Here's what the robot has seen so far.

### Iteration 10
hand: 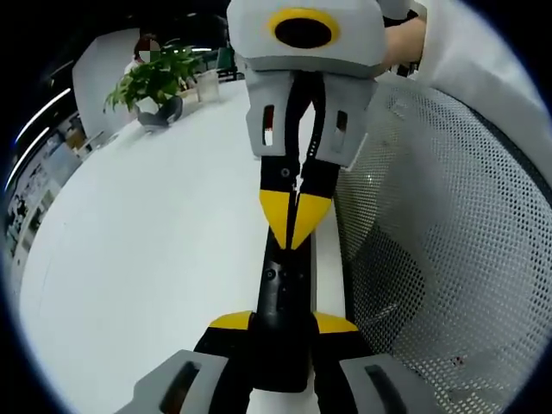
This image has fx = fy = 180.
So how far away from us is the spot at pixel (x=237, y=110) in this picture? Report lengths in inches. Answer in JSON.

{"result_in": 18.0}


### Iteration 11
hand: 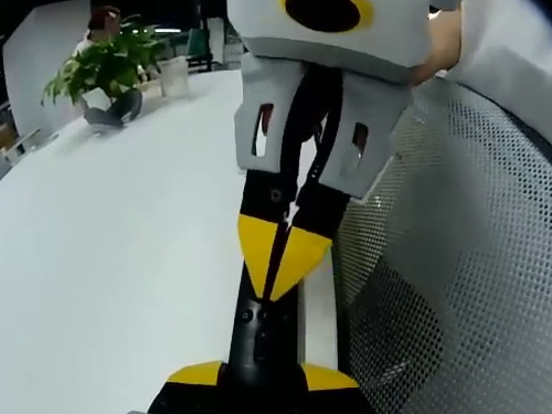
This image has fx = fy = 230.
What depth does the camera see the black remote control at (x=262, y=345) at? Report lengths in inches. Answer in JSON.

{"result_in": 4.6}


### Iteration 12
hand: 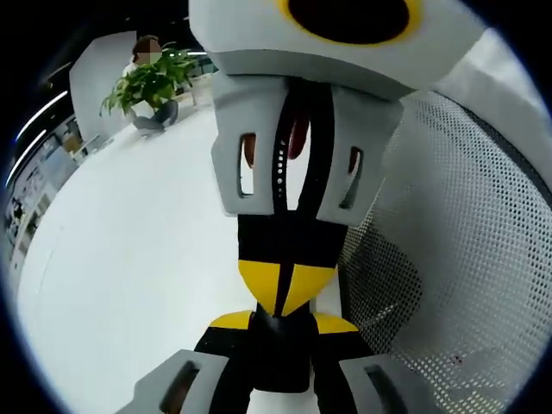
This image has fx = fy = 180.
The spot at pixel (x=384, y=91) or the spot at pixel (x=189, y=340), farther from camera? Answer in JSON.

{"result": "spot at pixel (x=189, y=340)"}

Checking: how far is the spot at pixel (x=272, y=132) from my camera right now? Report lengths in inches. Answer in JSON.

{"result_in": 2.6}

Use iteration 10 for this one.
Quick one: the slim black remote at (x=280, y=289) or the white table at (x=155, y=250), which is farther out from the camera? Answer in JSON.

{"result": "white table"}

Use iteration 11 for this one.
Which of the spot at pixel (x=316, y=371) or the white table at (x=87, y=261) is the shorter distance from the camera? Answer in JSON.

{"result": "spot at pixel (x=316, y=371)"}


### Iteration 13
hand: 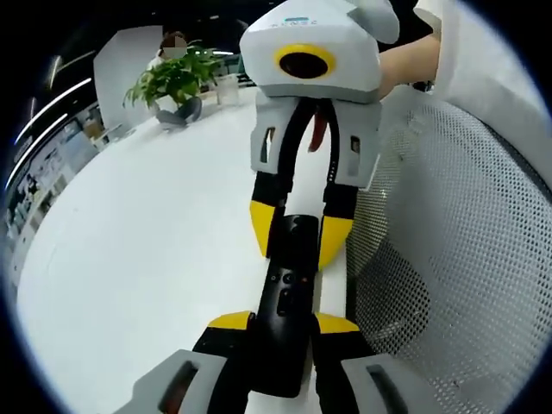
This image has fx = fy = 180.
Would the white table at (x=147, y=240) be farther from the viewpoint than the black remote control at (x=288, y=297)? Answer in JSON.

{"result": true}

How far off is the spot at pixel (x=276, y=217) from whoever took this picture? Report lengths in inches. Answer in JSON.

{"result_in": 5.7}


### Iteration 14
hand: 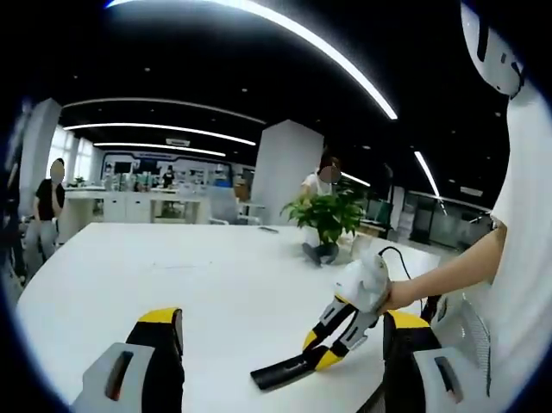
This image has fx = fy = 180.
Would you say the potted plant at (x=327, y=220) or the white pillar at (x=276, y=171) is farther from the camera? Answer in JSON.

{"result": "white pillar"}

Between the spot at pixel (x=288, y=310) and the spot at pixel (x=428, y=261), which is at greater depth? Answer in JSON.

{"result": "spot at pixel (x=428, y=261)"}

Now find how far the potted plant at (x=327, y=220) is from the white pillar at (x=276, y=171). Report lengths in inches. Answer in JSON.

{"result_in": 101.1}


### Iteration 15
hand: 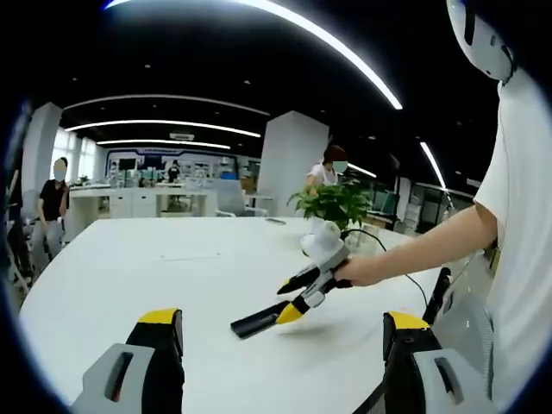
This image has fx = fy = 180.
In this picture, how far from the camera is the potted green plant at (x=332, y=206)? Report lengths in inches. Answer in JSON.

{"result_in": 30.5}

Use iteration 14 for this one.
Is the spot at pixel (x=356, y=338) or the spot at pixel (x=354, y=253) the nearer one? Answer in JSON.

{"result": "spot at pixel (x=356, y=338)"}

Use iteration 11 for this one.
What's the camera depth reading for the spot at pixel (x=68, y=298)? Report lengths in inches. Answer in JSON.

{"result_in": 5.3}

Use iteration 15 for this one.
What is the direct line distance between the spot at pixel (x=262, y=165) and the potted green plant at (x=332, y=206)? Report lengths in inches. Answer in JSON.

{"result_in": 121.9}

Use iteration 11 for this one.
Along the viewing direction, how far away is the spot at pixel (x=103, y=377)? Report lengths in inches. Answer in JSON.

{"result_in": 3.7}

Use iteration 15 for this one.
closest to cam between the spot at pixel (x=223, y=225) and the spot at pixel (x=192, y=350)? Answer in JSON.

{"result": "spot at pixel (x=192, y=350)"}

